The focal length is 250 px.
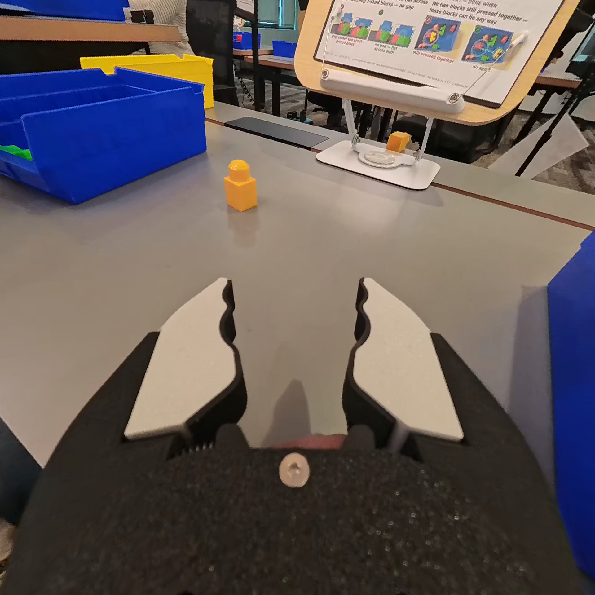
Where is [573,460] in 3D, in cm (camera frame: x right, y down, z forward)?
(16.7, 9.9, 15.1)

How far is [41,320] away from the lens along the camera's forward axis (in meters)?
0.212

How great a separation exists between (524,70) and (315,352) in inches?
16.97

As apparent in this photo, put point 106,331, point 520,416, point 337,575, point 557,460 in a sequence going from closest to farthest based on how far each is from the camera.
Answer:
point 337,575, point 557,460, point 520,416, point 106,331

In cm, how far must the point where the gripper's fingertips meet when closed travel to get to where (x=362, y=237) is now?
21.6

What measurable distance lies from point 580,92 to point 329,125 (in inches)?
71.46

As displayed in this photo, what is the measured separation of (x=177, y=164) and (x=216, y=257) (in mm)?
276

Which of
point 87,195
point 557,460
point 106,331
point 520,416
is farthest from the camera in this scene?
point 87,195

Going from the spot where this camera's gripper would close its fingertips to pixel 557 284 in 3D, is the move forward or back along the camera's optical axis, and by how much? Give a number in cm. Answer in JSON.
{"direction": "forward", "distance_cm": 12.2}

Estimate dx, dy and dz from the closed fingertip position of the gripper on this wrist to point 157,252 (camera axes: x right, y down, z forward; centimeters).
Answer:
(-15.7, -4.1, 13.8)

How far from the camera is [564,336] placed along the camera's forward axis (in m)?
0.213

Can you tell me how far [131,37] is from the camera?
2.077 ft

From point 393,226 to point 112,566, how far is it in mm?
382

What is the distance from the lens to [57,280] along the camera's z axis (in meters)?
0.242

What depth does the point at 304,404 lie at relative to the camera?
180mm

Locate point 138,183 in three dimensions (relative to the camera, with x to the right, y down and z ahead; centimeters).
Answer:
(-24.7, -17.7, 38.7)

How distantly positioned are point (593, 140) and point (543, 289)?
19.250ft

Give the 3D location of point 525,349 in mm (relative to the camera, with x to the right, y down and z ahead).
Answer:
(206, 47, 226)

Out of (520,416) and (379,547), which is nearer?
(379,547)

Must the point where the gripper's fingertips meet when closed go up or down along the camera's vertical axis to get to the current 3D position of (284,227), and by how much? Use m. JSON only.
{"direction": "up", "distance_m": 0.084}

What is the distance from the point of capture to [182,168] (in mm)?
435

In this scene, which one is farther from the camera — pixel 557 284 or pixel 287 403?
pixel 557 284

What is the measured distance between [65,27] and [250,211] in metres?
0.651

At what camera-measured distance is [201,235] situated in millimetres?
307

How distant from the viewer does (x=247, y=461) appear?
5.0 centimetres

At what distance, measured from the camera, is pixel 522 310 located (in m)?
0.258

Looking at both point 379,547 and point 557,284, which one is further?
point 557,284
